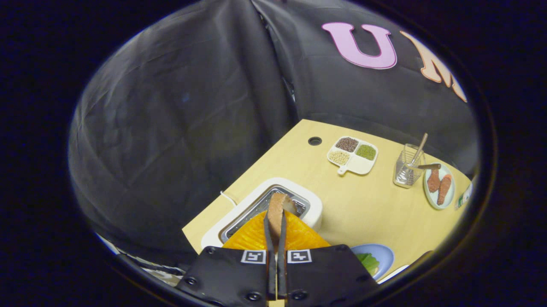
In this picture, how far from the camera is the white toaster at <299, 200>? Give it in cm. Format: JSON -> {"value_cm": 19.4}
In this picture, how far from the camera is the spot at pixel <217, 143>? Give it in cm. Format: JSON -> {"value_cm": 51.4}
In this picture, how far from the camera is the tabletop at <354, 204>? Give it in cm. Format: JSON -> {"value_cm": 30.3}
